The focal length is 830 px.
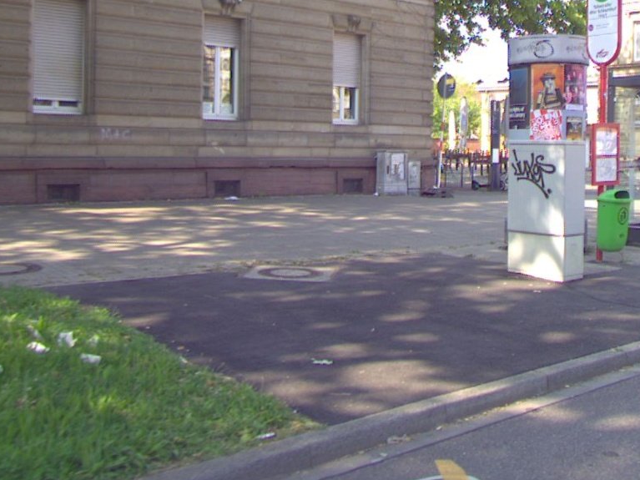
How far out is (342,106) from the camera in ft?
64.2

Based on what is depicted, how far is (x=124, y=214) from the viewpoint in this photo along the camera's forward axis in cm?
1347

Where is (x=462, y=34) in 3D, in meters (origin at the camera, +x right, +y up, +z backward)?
(6.39, 8.81, -36.15)

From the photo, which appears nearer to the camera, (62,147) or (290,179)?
(62,147)

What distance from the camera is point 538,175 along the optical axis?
8.91m

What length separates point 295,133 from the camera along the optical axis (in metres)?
18.3

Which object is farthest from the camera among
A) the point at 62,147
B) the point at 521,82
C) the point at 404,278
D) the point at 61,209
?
the point at 62,147

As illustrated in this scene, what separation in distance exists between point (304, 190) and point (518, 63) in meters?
8.47

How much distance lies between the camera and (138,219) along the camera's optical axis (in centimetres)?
1297

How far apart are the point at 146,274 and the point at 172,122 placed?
27.4 feet

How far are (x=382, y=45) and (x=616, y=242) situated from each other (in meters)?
11.0

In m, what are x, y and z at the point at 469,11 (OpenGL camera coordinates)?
(6.06, 8.89, -32.56)

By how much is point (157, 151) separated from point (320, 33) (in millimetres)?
4775

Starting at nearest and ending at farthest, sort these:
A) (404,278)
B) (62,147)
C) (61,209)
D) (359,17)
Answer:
1. (404,278)
2. (61,209)
3. (62,147)
4. (359,17)

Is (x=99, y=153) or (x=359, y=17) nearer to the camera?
(x=99, y=153)

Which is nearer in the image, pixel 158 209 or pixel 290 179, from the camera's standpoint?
pixel 158 209

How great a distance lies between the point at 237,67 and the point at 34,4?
443 centimetres

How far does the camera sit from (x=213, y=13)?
17074mm

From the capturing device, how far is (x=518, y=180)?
9.09 m

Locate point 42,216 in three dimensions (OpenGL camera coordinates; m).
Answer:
(-4.20, 0.36, -12.85)

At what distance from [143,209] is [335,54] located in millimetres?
6727

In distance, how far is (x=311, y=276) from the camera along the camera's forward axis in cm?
872

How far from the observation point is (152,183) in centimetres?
1625
